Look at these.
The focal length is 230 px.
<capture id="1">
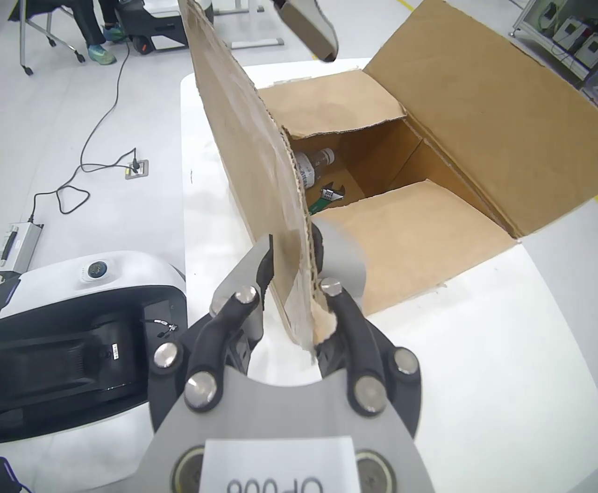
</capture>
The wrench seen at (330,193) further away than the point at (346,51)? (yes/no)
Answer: no
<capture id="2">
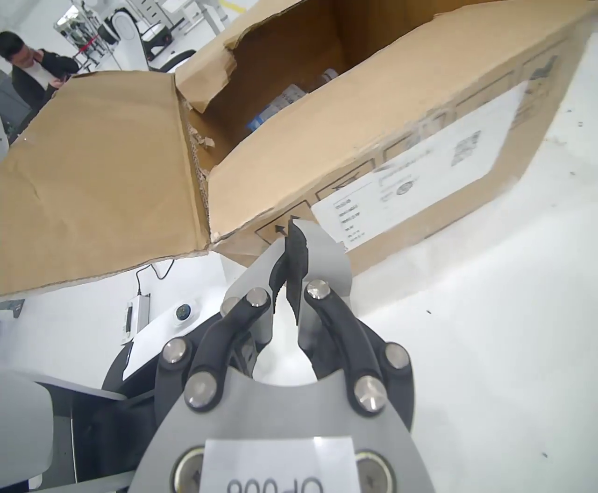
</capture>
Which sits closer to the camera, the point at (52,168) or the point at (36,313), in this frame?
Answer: point at (52,168)
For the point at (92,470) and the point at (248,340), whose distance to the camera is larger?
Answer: point at (92,470)
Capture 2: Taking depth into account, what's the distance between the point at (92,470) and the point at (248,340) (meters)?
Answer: 0.788
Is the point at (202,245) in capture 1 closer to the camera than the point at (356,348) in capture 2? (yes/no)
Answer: no
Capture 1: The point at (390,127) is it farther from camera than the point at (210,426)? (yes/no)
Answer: yes
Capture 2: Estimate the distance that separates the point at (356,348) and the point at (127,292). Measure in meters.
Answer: 1.680
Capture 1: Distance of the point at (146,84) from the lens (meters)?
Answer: 1.521
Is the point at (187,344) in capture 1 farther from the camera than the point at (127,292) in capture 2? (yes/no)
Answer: no
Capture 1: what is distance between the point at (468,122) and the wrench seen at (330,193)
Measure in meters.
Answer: 0.225
